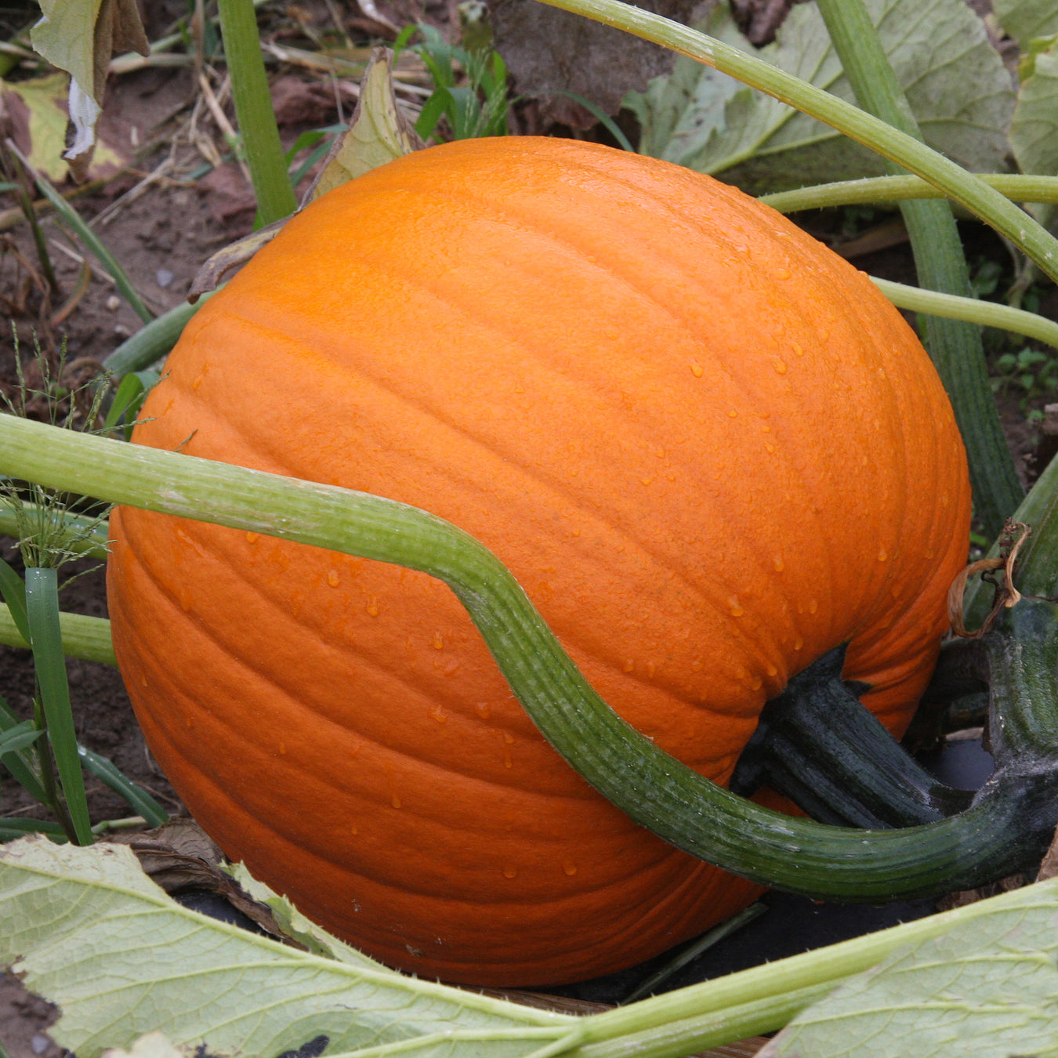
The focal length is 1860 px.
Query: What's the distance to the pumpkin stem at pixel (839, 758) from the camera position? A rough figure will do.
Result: 663 millimeters
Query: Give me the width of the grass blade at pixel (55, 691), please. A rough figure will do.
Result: 10 millimeters
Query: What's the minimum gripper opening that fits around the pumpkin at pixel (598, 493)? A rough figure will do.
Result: 289 millimeters
